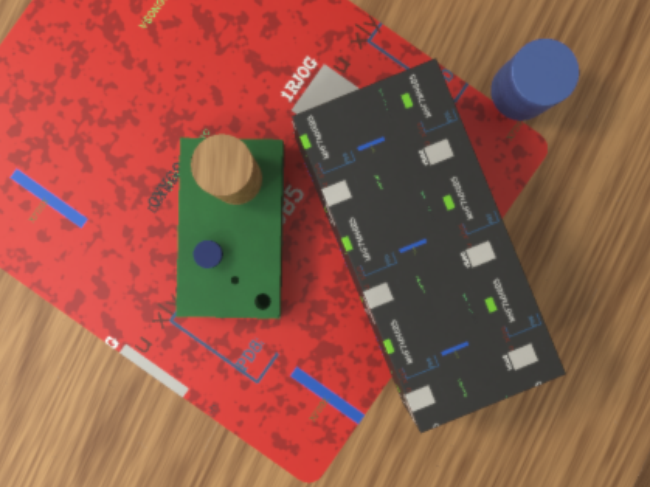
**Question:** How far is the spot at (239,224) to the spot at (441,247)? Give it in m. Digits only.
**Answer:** 0.13

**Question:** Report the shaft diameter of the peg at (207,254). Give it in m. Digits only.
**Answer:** 0.02

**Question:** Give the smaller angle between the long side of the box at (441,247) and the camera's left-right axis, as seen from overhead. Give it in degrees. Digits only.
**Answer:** 68

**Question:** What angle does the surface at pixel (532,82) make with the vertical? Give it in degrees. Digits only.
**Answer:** 90

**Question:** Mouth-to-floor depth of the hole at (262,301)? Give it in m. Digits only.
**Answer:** 0.02

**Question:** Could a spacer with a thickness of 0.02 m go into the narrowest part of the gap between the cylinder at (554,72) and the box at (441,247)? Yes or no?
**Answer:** yes

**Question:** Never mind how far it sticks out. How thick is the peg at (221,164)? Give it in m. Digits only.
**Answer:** 0.03

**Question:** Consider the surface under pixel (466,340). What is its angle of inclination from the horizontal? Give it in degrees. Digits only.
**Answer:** 0

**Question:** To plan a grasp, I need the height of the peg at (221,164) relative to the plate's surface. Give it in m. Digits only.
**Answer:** 0.05

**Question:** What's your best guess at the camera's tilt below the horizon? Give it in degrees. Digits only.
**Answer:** 88

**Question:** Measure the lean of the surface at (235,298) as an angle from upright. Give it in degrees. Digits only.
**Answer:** 90

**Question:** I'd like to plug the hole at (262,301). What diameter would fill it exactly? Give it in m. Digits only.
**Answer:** 0.01

